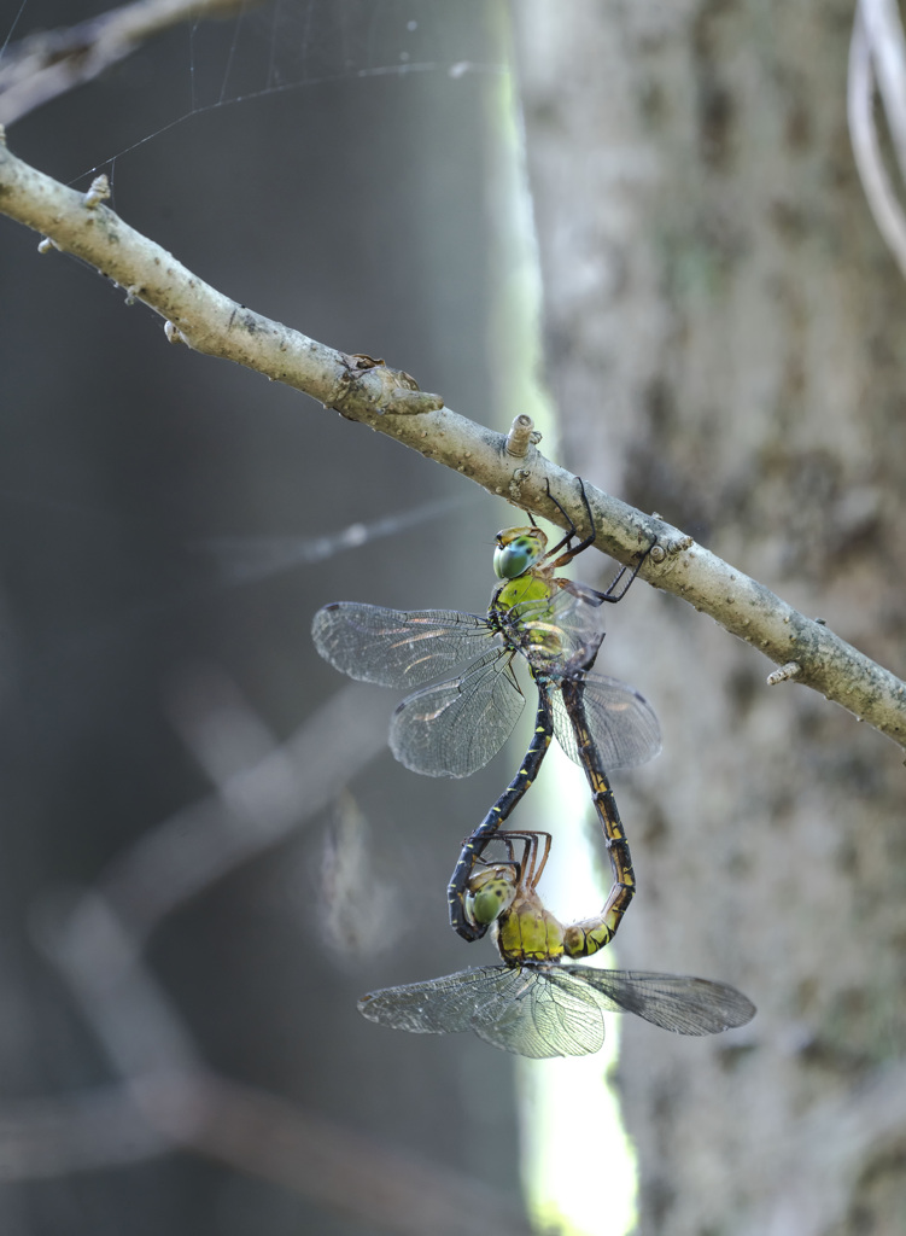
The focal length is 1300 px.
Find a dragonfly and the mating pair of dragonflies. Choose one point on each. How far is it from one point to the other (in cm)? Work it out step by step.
Dragonfly: at (544, 980), depth ≈ 24.5 cm
Mating pair of dragonflies: at (466, 742), depth ≈ 25.8 cm
Gap in the image plane ≈ 4.6 cm
Depth gap = 25.8 − 24.5 = 1.3 cm
Total distance = √(gap in the image plane² + depth gap²) = √(4.6² + 1.3²) = 4.8 cm
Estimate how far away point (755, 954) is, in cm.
32.0
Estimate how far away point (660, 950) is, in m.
0.326
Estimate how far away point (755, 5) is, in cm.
33.5
